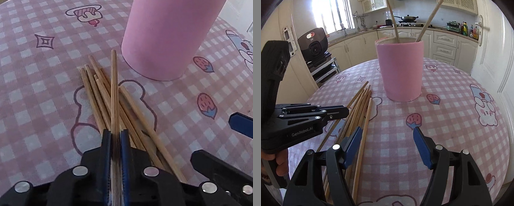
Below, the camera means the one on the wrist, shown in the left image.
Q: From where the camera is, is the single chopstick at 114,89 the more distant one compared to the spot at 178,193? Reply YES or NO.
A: YES.
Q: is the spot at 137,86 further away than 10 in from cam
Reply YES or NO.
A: NO.
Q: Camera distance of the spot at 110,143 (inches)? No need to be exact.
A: I'd say 4 in.
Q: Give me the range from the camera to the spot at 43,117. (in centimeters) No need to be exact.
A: Around 14 cm.
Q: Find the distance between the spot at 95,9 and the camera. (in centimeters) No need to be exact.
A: 24 cm, roughly.
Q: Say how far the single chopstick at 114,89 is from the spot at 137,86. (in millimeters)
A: approx 36 mm
